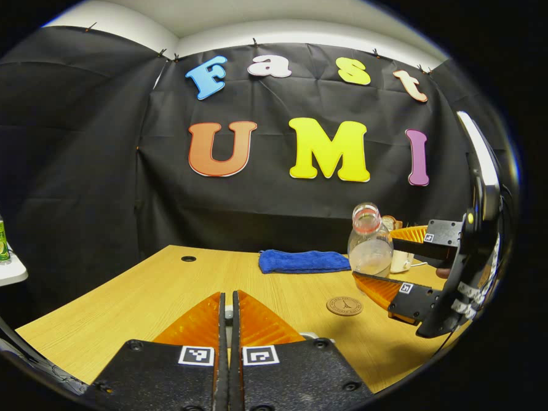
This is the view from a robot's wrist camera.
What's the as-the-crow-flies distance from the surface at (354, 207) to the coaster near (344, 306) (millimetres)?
That's roughly 482 mm.

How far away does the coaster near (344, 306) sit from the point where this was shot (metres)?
0.368 m from the camera.

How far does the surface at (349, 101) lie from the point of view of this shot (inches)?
Roughly 30.4 in from the viewpoint.

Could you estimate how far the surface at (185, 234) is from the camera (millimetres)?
Roughly 796 mm from the viewpoint.

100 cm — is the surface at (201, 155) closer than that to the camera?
yep

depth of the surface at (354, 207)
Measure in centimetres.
Around 75.5 cm.

